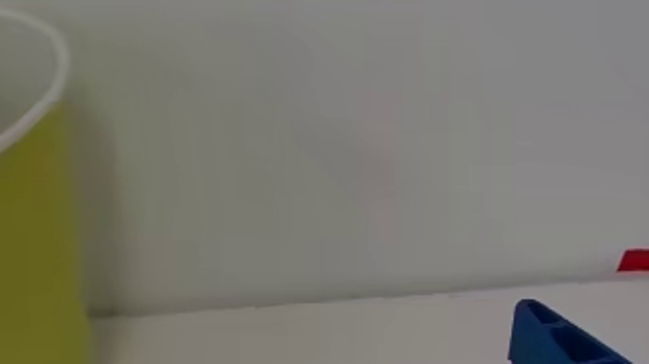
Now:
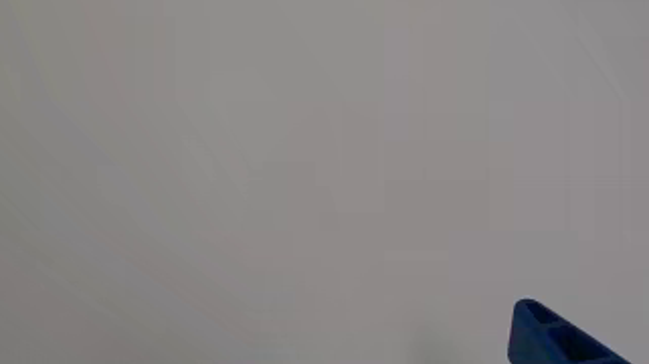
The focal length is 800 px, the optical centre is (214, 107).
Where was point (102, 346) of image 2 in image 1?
out of view
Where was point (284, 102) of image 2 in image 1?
out of view
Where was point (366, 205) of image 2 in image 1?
out of view
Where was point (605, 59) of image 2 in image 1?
out of view
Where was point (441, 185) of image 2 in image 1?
out of view
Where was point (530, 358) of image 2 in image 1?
on the gripper
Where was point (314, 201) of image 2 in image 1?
out of view
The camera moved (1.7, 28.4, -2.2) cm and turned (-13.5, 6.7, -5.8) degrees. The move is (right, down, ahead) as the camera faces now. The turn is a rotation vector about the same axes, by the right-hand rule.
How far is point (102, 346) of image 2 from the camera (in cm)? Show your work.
Match in image 1: out of view, so can't triangulate
Depth by eye ≈ 19.6 cm
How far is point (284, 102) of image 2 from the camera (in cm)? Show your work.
Match in image 1: out of view, so can't triangulate
Depth by eye ≈ 27.1 cm
